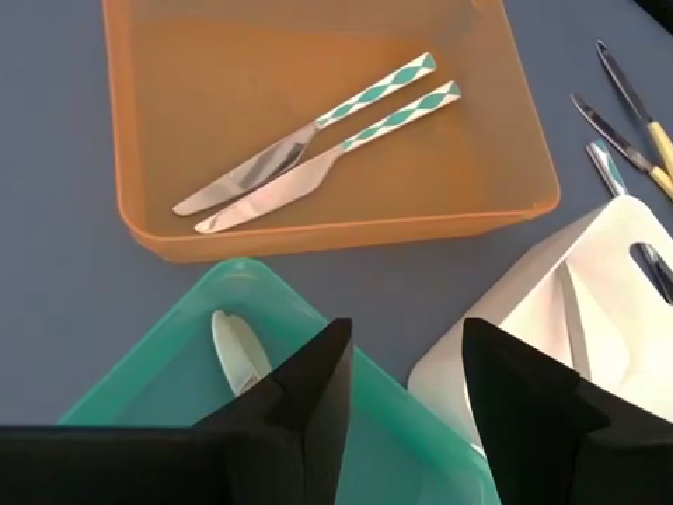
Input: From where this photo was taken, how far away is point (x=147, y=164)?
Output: Point (x=147, y=164) sits about 276 mm away.
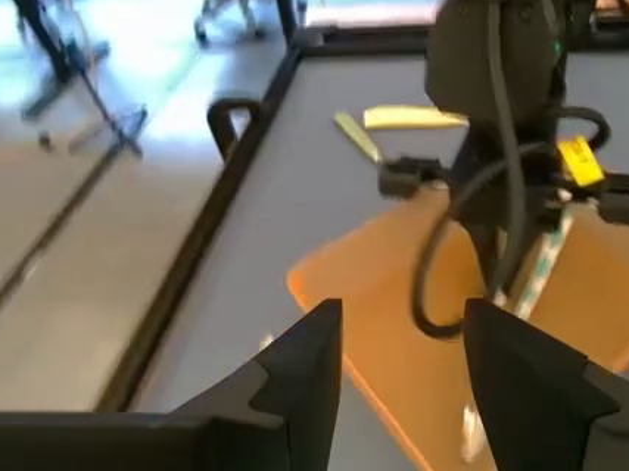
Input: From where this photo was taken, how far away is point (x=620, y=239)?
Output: Point (x=620, y=239) sits about 367 mm away.
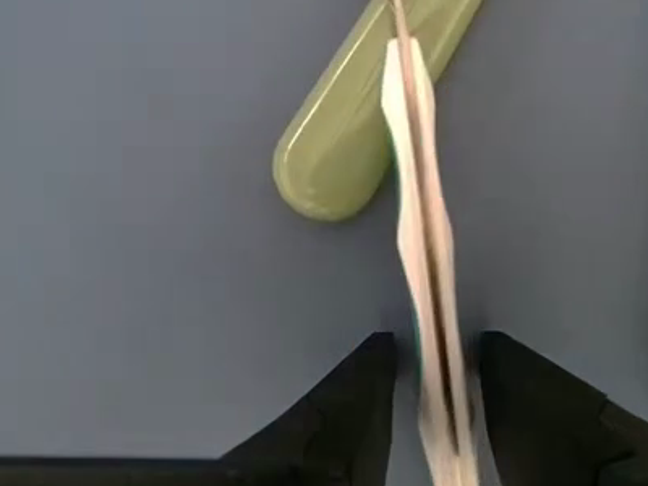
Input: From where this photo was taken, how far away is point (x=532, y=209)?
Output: Point (x=532, y=209) sits about 104 mm away.
